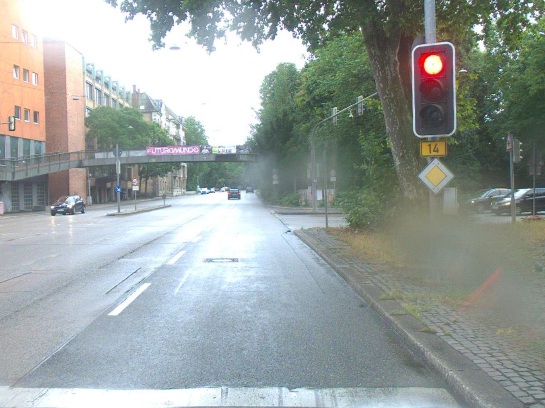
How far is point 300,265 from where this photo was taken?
1345 centimetres

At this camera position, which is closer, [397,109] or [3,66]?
[397,109]

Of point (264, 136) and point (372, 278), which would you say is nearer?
point (372, 278)

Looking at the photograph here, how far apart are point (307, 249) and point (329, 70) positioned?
148 ft

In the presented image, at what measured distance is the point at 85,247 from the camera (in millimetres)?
18486

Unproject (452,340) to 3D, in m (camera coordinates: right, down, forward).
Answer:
(1.73, 1.25, 6.35)

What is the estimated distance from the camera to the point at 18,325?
751cm

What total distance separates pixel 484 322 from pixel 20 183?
2541 inches

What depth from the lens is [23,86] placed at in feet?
217

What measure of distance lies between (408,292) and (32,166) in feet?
188

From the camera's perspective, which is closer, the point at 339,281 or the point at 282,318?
the point at 282,318

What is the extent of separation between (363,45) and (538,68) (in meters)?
41.6

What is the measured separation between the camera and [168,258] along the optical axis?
14970mm

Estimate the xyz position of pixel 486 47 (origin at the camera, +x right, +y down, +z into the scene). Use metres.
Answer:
(9.21, -6.46, 28.15)

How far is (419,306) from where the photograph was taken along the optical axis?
7.87 meters

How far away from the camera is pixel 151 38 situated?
59.6ft

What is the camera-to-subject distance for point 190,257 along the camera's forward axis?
15022mm

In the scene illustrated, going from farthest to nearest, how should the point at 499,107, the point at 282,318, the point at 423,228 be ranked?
1. the point at 499,107
2. the point at 423,228
3. the point at 282,318

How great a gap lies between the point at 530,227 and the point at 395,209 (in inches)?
190

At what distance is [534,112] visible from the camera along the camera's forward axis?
60392 millimetres

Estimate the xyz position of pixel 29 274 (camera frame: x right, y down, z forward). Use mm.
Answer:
(-4545, 1268, 12033)

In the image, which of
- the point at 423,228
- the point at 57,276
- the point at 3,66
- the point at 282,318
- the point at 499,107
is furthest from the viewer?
the point at 499,107

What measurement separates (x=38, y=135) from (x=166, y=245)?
56.1 metres
